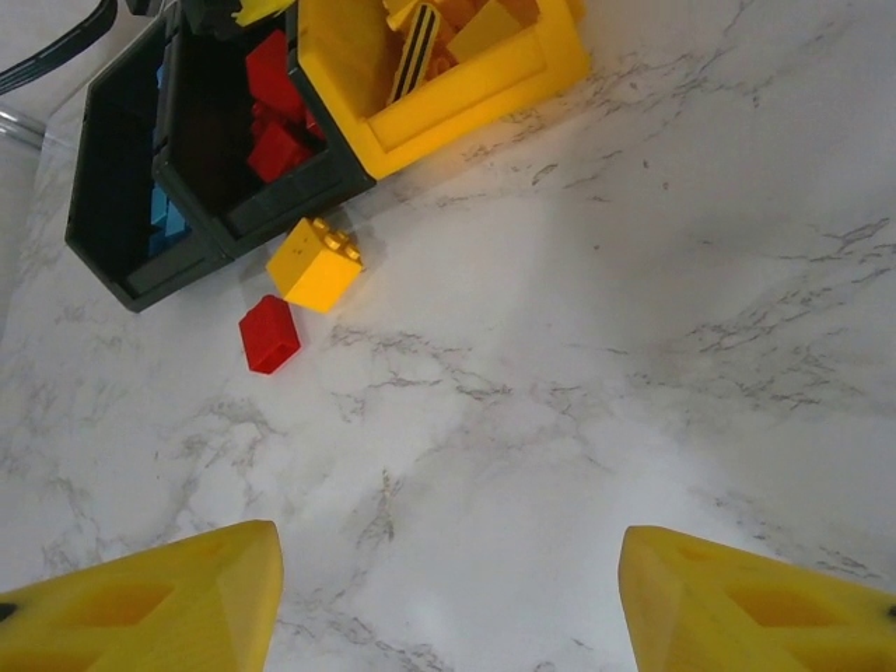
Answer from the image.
(1) which object is farther from the fingertips, the red brick at <268, 335> or the black bins at <105, 212>? just the name please.
Solution: The black bins
(2) Getting the yellow brick at <315, 263> to the black bins at <105, 212> means moving it which way on screen, right or left?
Solution: Left
